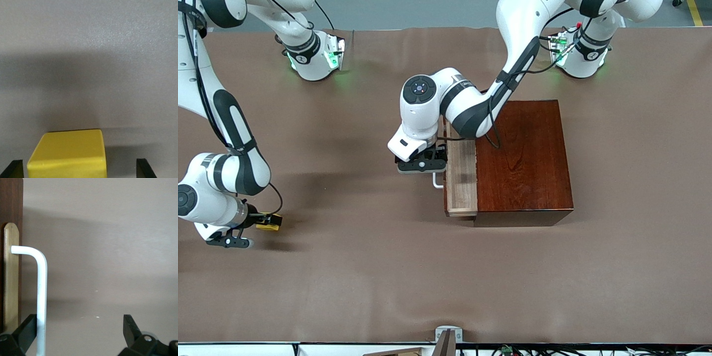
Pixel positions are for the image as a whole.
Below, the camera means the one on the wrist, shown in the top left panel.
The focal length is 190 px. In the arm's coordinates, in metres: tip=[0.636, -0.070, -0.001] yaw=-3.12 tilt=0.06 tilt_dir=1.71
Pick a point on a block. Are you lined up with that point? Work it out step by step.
Block: at (67, 172)
Going straight down, the gripper lands at: (79, 162)
Offset right in the image ≈ -0.006 m
Offset up in the image ≈ 0.019 m, ignoring height (the point only appears below the landing spot because of the viewpoint)
Image right, in the arm's axes = (cos(yaw), sin(yaw)) = (cos(-3.12), sin(-3.12)) = (-1.000, -0.022)
Image up, in the arm's axes = (-sin(yaw), cos(yaw)) = (0.022, -1.000)
Move = offset right · image right + offset up · image up = -0.006 · (-1.000, -0.022) + 0.019 · (0.022, -1.000) = (0.006, -0.019) m
Target = tip + move = (0.636, -0.070) + (0.006, -0.019) = (0.642, -0.089) m
Length of the move = √(0.006² + (-0.019)²) = 0.01992 m
Lined up (within 0.02 m)? 0.01992 < 0.02, so yes
